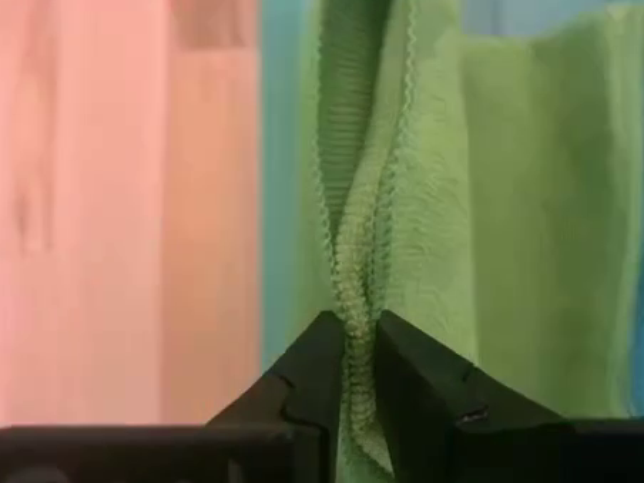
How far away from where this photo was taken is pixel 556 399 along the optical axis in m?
0.130

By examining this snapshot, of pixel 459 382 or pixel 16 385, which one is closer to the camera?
pixel 459 382

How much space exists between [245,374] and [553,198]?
11.9cm

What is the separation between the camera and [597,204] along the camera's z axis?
135 mm

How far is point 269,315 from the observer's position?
0.170 meters

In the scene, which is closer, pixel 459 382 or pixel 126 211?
pixel 459 382

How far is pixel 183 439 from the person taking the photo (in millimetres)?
34

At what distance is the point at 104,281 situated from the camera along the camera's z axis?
6.80 inches

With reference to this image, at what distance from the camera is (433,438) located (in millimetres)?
67

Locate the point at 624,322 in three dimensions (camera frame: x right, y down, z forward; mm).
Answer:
(84, 22, 129)

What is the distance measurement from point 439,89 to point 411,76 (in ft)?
0.036

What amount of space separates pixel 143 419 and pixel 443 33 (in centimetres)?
16.6

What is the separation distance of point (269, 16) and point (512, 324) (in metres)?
0.146

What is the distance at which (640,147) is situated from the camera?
0.133 meters

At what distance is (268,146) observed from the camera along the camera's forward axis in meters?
0.178

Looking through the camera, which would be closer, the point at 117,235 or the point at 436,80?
the point at 436,80

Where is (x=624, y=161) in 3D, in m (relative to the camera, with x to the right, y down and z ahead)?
(0.085, -0.023, 0.132)
